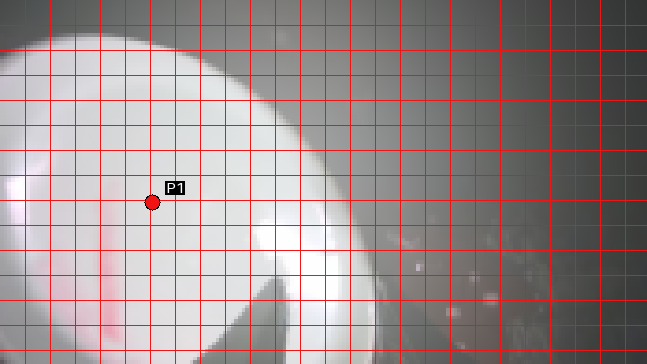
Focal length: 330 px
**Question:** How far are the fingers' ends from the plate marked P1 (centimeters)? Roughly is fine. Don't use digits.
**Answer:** Nine centimetres.

